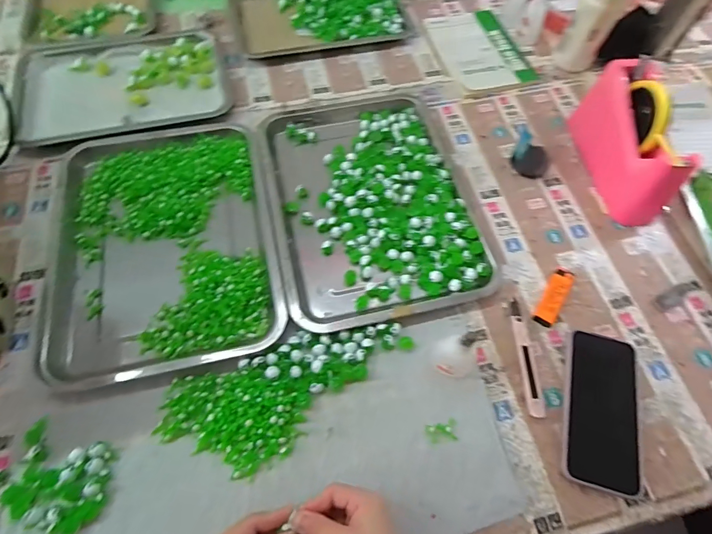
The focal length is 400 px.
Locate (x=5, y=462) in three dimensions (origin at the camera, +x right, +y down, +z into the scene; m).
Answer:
(-0.348, 0.194, 0.400)

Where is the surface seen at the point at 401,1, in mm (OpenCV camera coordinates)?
(85, -499, 759)

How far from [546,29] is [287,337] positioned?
0.70m

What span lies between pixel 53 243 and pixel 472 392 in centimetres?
53.4

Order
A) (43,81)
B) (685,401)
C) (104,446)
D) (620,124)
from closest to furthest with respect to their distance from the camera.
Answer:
(104,446) < (685,401) < (620,124) < (43,81)

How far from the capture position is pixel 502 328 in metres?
0.48

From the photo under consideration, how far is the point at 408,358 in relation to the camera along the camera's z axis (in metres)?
0.45

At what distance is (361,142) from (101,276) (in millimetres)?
391

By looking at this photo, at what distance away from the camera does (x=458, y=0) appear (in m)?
0.79

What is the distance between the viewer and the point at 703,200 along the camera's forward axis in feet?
1.79

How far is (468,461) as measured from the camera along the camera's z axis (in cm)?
41.0

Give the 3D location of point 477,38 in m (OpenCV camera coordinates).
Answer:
(0.217, -0.409, 0.720)

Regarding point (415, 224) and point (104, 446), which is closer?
point (104, 446)

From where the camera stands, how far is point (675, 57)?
76.7cm

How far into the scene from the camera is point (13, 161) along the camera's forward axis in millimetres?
565

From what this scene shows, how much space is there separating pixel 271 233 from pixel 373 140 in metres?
0.22

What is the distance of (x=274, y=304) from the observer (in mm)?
467

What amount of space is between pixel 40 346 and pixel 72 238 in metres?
0.15

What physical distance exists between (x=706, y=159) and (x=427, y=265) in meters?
0.47

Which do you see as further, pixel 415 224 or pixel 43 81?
pixel 43 81

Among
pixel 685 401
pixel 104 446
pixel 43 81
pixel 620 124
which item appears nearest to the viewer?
pixel 104 446

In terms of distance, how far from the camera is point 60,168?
1.841ft

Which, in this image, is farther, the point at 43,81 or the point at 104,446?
the point at 43,81
